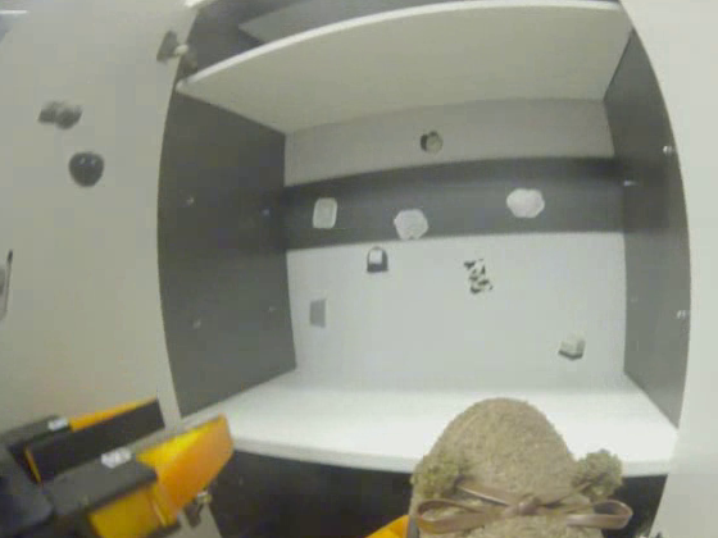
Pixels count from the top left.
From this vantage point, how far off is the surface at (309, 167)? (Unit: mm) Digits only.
650
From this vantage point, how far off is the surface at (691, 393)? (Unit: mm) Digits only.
188
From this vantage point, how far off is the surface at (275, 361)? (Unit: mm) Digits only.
606
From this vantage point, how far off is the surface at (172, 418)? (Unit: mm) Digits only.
384
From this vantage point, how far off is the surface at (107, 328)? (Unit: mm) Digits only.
332
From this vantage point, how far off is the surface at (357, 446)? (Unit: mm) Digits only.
317
